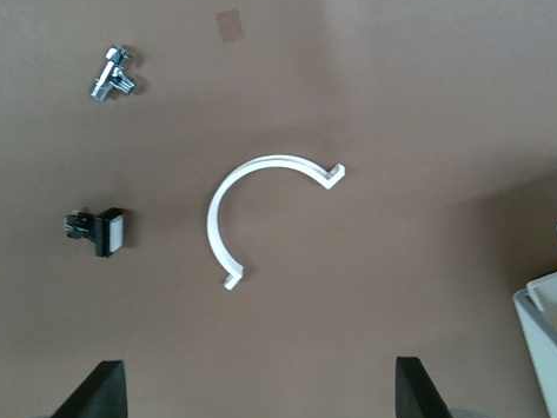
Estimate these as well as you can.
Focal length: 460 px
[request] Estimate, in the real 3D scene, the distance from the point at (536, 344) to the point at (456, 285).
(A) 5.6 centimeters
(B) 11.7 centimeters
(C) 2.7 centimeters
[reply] (B) 11.7 centimeters
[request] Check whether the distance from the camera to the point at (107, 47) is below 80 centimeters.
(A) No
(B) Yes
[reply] (B) Yes
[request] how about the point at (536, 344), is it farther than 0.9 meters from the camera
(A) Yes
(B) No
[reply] (B) No
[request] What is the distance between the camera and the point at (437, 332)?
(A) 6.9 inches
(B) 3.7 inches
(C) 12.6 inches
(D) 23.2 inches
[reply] (D) 23.2 inches
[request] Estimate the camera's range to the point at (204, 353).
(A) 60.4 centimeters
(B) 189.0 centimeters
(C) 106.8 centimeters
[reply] (A) 60.4 centimeters
